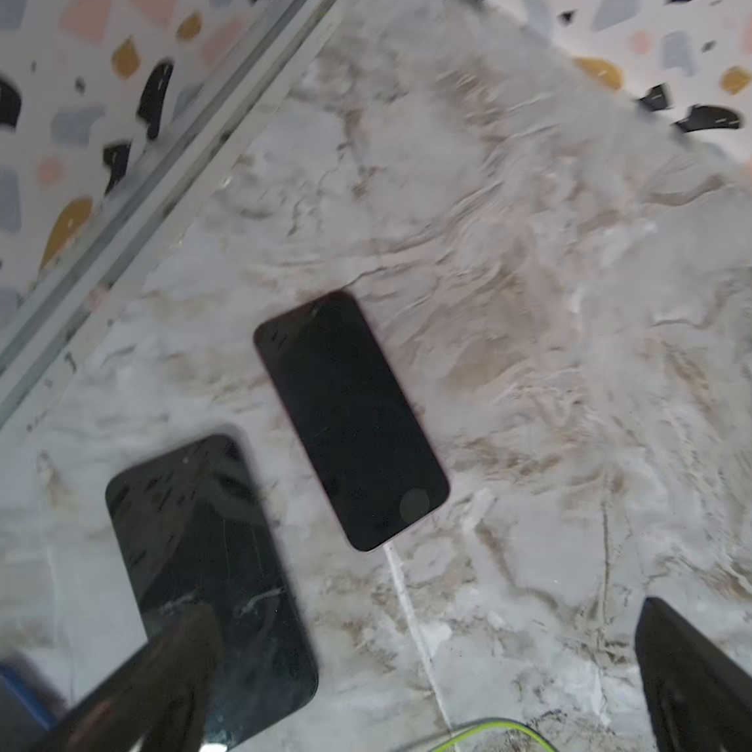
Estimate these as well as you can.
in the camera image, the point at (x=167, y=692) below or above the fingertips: below
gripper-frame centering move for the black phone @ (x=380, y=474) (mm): left by 29, down by 85
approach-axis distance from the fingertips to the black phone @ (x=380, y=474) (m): 0.153
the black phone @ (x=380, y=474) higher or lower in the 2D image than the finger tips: higher
